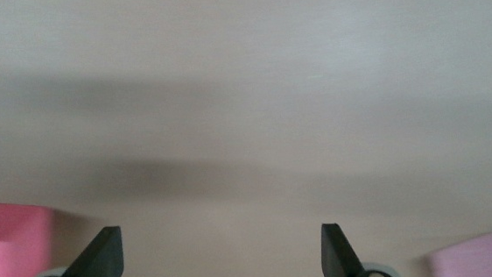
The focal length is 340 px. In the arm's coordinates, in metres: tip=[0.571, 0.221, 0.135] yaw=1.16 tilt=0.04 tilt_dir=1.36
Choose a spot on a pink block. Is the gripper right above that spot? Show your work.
Pink block: pixel (7, 236)
Spot straight below the gripper: (225, 156)
Offset right in the picture ≈ -0.159 m
Offset up in the picture ≈ -0.042 m
Picture right, in the arm's axes = (cos(yaw), sin(yaw)) = (cos(1.16), sin(1.16)) = (0.399, 0.917)
Picture up, in the arm's axes = (-sin(yaw), cos(yaw)) = (-0.917, 0.399)
Move = offset right × picture right + offset up × picture up = -0.159 × (0.399, 0.917) + (-0.042) × (-0.917, 0.399) = (-0.025, -0.163) m
Target = tip + move = (0.571, 0.221) + (-0.025, -0.163) = (0.546, 0.058) m
Distance to move = √((-0.025)² + (-0.163)²) = 0.165 m
Lined up (within 0.02 m)? 0.165 ≥ 0.02, so no
